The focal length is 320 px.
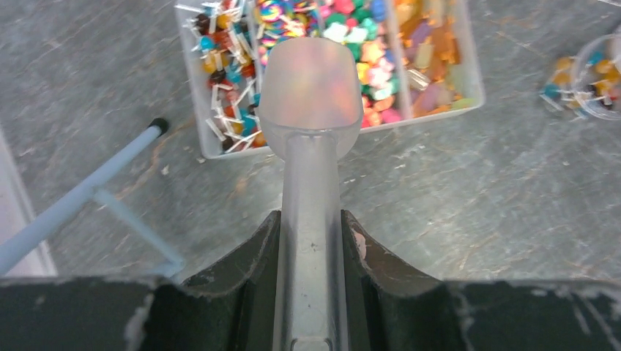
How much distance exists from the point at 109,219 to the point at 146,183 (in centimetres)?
6.7

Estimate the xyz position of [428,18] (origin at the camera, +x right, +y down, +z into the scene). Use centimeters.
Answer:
(12.1, -17.0, 33.7)

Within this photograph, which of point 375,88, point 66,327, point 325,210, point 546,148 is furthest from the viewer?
point 546,148

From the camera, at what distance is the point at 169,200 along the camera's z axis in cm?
39.0

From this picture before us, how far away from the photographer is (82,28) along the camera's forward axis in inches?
15.36

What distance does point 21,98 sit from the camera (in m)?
0.397

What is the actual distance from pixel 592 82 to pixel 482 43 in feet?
0.419

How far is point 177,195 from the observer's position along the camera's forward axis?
1.276ft

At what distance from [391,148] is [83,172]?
38.2 centimetres

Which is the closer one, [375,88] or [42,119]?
[375,88]

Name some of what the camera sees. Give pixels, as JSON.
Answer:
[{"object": "see-through scoop", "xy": [310, 81]}]

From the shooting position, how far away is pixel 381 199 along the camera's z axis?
0.374 metres

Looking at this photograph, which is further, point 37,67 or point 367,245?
point 37,67

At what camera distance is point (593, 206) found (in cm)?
36.0

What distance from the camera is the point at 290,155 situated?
14.0 centimetres

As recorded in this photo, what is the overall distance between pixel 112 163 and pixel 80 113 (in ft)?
0.563

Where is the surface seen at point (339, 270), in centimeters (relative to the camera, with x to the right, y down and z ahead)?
(0.9, 3.4, 11.6)

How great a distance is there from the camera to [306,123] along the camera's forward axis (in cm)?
14.1
